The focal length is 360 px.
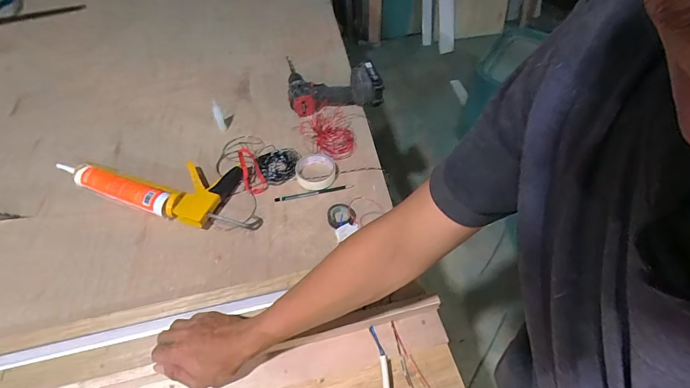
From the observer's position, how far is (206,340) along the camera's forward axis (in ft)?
1.563

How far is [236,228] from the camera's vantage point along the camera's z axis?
719 millimetres

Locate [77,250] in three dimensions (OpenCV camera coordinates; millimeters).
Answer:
(-514, 109, 694)

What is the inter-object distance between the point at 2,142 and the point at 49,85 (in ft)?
0.692

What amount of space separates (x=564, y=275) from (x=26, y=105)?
1.325 m

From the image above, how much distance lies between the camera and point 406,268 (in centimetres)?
38.0

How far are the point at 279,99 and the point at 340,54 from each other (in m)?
0.301

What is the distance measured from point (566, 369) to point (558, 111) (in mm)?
185

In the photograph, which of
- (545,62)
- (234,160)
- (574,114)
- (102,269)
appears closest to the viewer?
(574,114)

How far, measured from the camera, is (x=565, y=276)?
245 mm

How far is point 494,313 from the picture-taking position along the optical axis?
1.485 meters

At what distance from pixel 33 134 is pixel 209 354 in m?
0.876

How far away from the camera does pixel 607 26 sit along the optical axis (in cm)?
22.1

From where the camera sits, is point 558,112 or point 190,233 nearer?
point 558,112

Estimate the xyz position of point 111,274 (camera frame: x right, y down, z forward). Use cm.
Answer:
(-43.2, 14.9, 66.7)

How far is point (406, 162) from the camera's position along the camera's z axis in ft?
6.833

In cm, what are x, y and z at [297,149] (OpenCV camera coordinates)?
(-11.2, -10.5, 85.8)

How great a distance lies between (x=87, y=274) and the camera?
662mm

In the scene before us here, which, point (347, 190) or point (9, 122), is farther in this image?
point (9, 122)

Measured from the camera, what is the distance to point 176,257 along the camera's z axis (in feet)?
2.282

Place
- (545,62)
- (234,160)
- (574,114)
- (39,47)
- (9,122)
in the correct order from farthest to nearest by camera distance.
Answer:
(39,47)
(9,122)
(234,160)
(545,62)
(574,114)

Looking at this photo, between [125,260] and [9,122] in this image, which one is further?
[9,122]

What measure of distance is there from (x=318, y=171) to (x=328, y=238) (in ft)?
0.563
